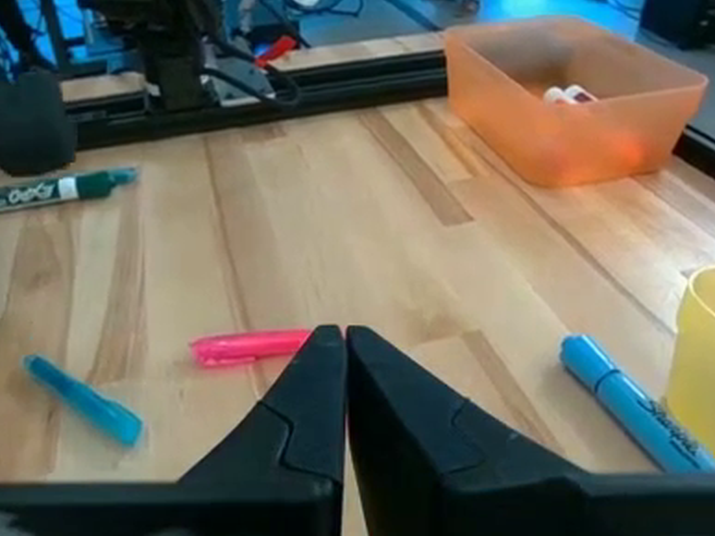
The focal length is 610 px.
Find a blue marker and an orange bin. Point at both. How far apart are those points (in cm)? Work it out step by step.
Blue marker: pixel (666, 442), depth ≈ 24.2 cm
Orange bin: pixel (568, 145), depth ≈ 40.8 cm
Offset in the image plane ≈ 15.4 cm
Depth offset = 40.8 - 24.2 = 16.6 cm
Distance = sqrt(offset in the image plane^2 + depth offset^2) = sqrt(15.4^2 + 16.6^2) = 22.6 cm
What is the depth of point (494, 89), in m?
0.455
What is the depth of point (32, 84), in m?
0.317
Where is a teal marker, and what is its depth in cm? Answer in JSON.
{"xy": [87, 185], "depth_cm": 45.1}
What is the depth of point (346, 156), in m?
0.487
